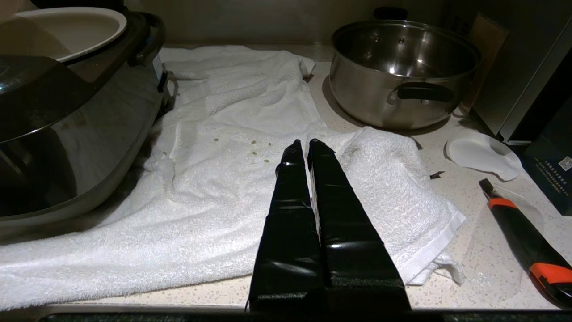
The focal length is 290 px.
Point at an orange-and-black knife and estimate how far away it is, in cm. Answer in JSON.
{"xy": [539, 258], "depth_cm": 31.3}
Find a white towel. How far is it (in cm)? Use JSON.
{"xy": [173, 238], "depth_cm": 33.3}
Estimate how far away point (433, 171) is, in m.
0.437
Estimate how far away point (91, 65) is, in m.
0.311
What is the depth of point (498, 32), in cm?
44.9
